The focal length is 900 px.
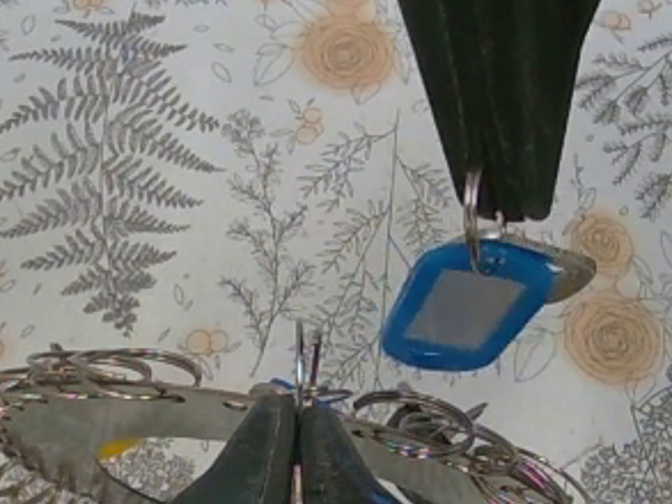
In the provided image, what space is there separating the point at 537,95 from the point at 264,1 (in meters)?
0.323

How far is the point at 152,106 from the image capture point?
0.397m

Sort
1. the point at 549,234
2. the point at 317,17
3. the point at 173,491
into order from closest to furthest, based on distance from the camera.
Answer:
the point at 173,491
the point at 549,234
the point at 317,17

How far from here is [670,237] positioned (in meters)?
0.385

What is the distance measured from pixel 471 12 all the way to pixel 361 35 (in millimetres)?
310

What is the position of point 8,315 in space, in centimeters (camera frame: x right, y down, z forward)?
(-12.9, 2.5, 35.0)

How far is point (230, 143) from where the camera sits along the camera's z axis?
39.1 centimetres

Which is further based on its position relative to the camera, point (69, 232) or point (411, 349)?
point (69, 232)

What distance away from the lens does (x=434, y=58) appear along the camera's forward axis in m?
0.125

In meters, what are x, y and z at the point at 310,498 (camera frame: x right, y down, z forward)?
(-0.003, 0.028, 0.099)

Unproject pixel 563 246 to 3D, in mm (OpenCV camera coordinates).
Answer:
(95, -2, 380)

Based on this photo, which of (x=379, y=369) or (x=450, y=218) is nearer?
(x=379, y=369)

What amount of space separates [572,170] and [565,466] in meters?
0.131

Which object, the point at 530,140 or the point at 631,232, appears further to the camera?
the point at 631,232

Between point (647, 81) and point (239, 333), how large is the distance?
0.728 ft

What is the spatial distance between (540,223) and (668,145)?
7.0 cm

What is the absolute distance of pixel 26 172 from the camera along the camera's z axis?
1.240 ft

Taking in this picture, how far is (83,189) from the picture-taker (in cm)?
37.6

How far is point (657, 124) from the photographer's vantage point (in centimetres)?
41.0

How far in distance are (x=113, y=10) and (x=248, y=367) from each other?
18.5cm

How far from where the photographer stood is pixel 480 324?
5.89 inches

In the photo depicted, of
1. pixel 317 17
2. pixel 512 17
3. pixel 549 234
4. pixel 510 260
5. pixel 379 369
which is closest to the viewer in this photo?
pixel 512 17

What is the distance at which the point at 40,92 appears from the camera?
396 millimetres
